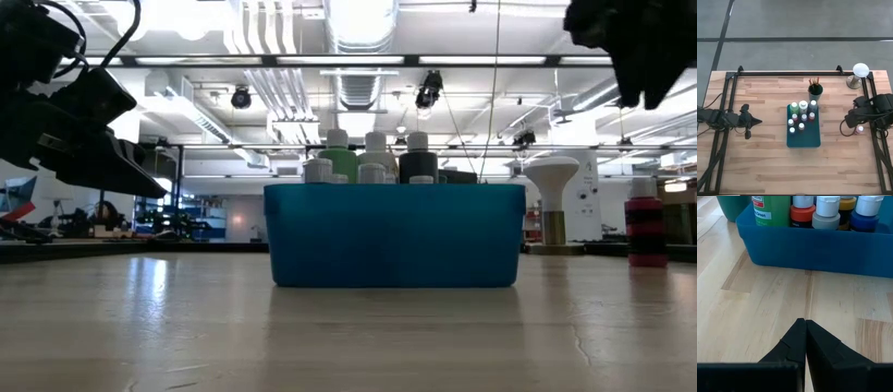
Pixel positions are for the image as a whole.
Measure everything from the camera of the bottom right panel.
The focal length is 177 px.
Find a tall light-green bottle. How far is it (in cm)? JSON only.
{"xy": [771, 209], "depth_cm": 21.2}
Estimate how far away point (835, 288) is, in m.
0.239
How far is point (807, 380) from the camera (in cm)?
16.0
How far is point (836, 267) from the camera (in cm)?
24.9
